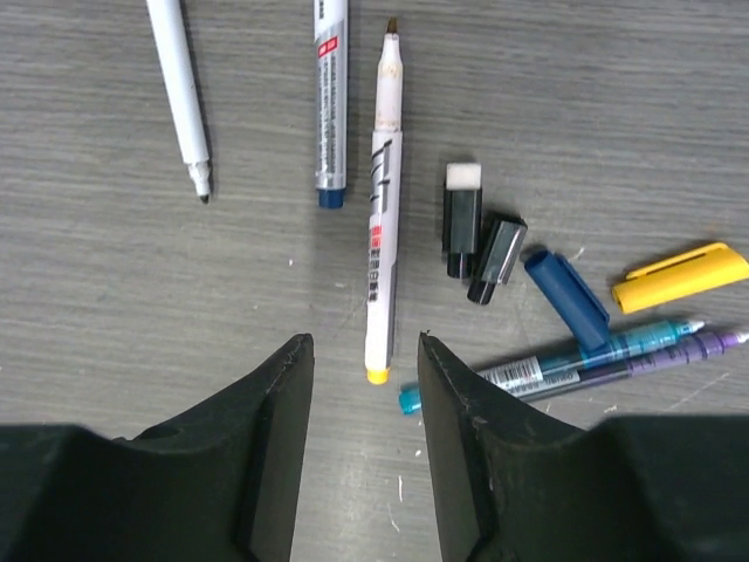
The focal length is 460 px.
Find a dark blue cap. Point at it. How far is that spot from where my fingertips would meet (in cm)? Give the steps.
Where the fingertips would meet: pixel (361, 341), depth ≈ 14.9 cm
Dark blue cap: pixel (559, 283), depth ≈ 16.5 cm
Ahead = object depth − fingertip depth = 16.5 − 14.9 = 1.6 cm
Right of the fingertips ≈ 7.1 cm
Down from the fingertips ≈ -1.9 cm
Total distance = √(ahead² + right² + down²) = √(1.6² + 7.1² + (-1.9)²) = 7.5 cm
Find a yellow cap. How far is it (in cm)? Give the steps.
Location: (710, 266)
Edge pixels: (674, 257), (685, 295)
Span in the image = √((685 − 674)² + (295 − 257)²) = 40 px
Real span ≈ 1.4 cm
Distance = focal length × real span ÷ span in the image = 460 × 1.4 ÷ 40 = 16.1 cm
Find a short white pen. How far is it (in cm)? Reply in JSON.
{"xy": [386, 137], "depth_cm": 15.3}
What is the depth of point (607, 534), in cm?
3.6
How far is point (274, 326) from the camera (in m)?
0.196
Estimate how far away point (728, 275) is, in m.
0.157
